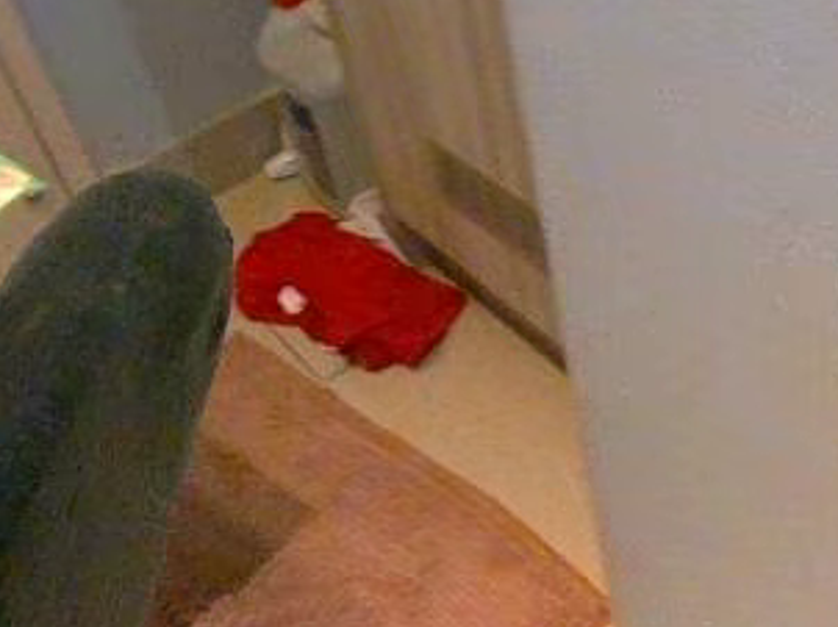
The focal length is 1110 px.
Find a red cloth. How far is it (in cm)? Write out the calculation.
Pixel: (348, 292)
Endpoints: (319, 345), (373, 238)
Apparent span = √((373 - 319)² + (345 - 238)²) = 120 px
Real span ≈ 12.4 cm
Distance = focal length · real span / apparent span = 1110 · 12.4 / 120 = 114.7 cm
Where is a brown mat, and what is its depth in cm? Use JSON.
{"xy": [395, 581], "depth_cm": 90.3}
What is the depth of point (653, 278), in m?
0.48
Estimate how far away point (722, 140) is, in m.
0.40
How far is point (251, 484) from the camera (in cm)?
100.3
